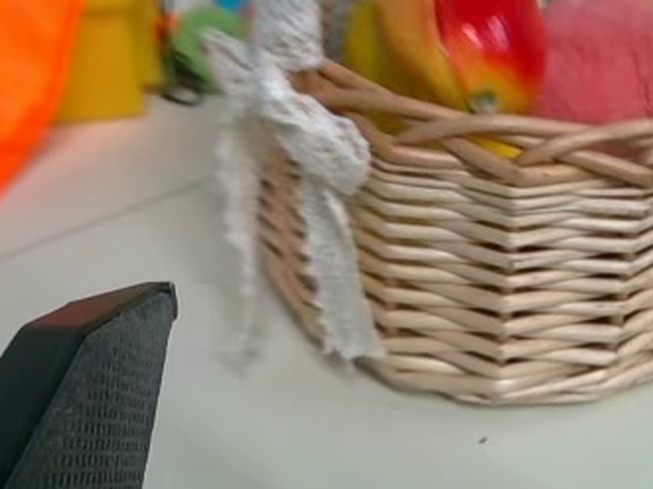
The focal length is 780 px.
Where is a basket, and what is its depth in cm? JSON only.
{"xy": [529, 277], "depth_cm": 21.6}
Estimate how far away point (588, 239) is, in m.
0.21
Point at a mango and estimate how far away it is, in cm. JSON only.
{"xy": [458, 6], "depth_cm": 21.8}
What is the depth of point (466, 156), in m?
0.20
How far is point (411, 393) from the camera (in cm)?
26.1
